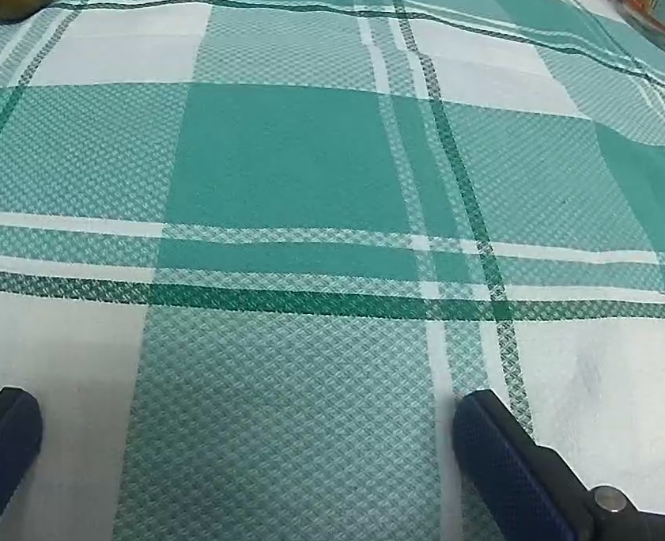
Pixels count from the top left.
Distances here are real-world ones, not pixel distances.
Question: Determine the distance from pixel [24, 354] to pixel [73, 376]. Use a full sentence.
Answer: The segment joining pixel [24, 354] and pixel [73, 376] has a length of 0.6 in.

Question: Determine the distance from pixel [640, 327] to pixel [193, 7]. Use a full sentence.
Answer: The segment joining pixel [640, 327] and pixel [193, 7] has a length of 9.6 in.

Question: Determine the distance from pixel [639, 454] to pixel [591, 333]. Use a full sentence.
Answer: The segment joining pixel [639, 454] and pixel [591, 333] has a length of 1.6 in.

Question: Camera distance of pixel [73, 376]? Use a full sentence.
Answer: The estimated depth of pixel [73, 376] from the camera is 4.1 in.

